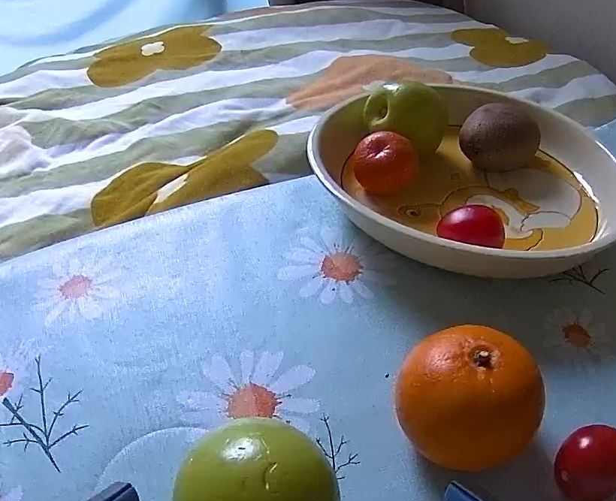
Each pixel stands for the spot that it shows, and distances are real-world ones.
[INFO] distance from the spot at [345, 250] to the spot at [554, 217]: 130 millimetres
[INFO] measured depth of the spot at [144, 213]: 649 millimetres
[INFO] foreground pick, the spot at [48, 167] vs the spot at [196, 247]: The spot at [196, 247]
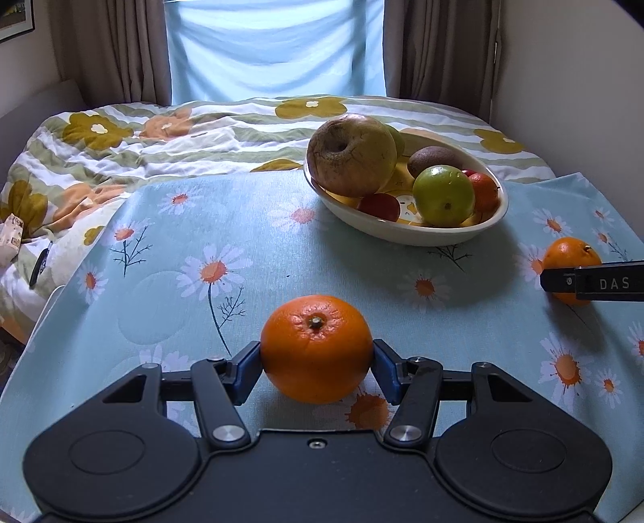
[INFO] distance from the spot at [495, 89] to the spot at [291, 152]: 1141 millimetres
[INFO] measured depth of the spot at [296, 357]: 122 millimetres
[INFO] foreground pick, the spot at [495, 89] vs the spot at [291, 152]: The spot at [291, 152]
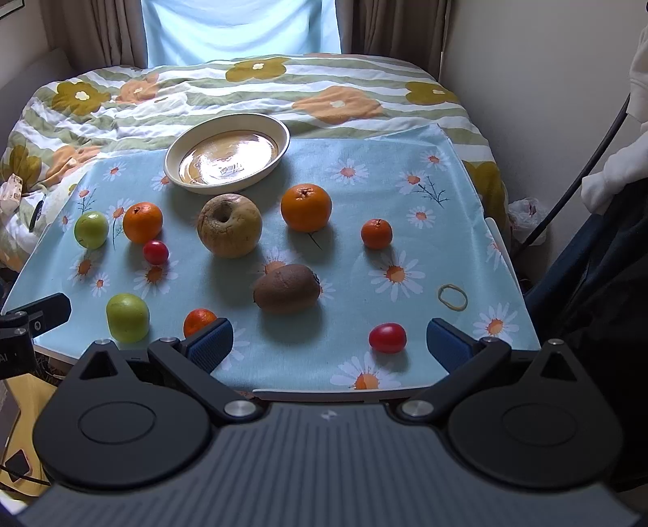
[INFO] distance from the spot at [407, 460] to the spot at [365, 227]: 310 millimetres
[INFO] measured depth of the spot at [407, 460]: 41 millimetres
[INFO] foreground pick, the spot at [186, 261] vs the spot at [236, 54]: The spot at [186, 261]
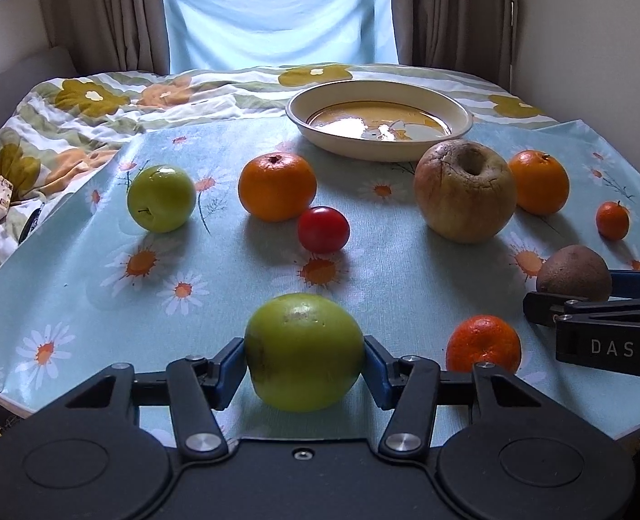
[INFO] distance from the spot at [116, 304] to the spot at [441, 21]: 1596 millimetres
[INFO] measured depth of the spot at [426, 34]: 1234 millimetres
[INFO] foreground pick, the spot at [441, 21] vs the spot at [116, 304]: The spot at [116, 304]
